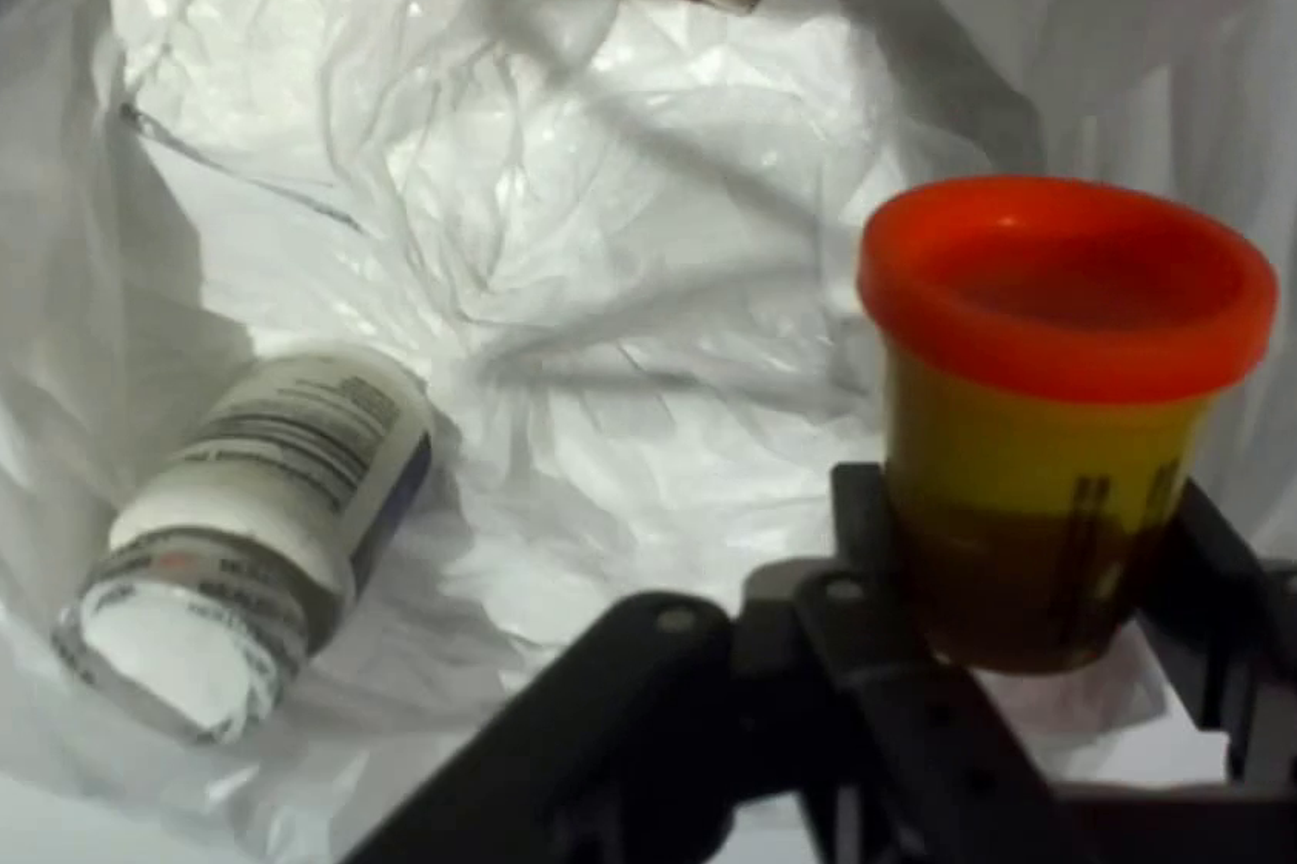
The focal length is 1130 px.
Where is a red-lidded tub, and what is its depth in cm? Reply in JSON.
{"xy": [1066, 413], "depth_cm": 11.9}
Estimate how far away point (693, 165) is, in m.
0.237
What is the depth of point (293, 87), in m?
0.227
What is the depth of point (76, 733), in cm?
20.5
